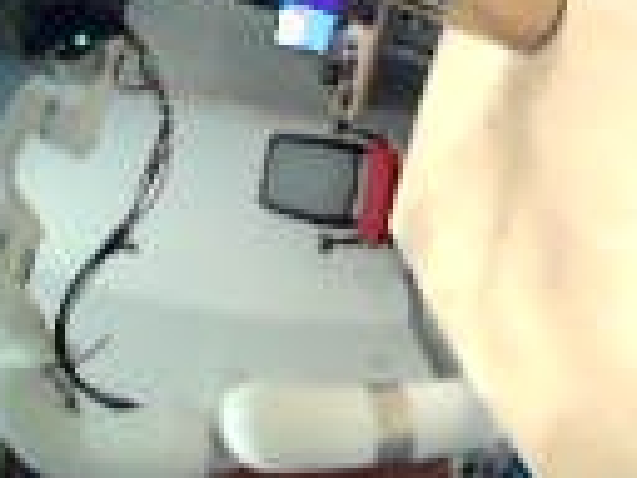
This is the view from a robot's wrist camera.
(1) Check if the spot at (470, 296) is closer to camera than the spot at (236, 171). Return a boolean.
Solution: true
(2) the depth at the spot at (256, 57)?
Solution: Somewhere near 2.33m.
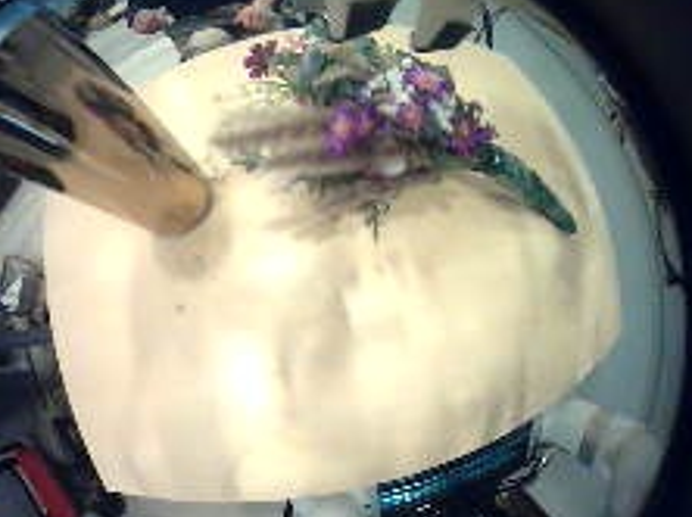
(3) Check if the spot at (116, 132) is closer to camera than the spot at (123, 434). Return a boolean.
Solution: true
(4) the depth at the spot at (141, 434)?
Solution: Somewhere near 0.17m.
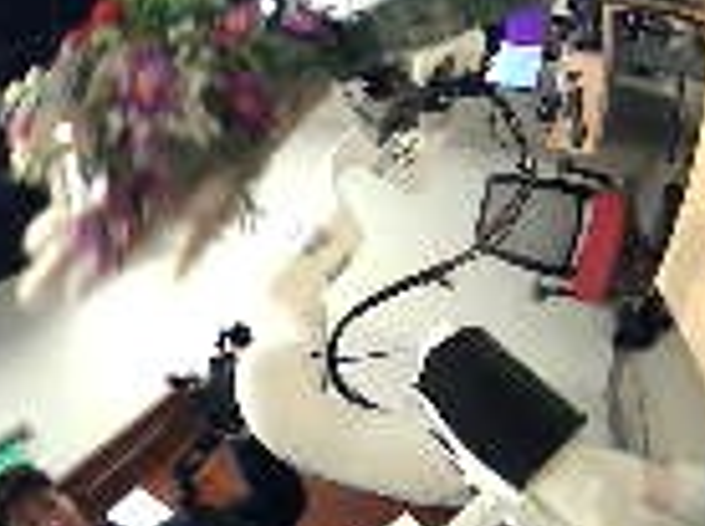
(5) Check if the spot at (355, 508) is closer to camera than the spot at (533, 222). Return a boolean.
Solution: true
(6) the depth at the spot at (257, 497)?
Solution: Somewhere near 0.89m.
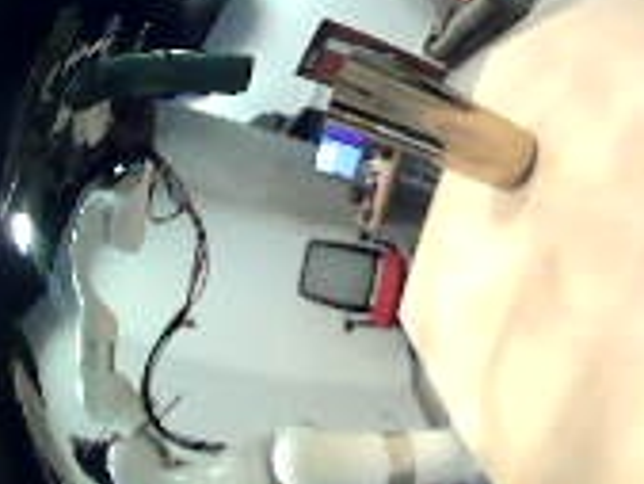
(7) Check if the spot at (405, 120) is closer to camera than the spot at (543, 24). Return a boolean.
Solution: true
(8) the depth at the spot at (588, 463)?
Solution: Somewhere near 0.13m.
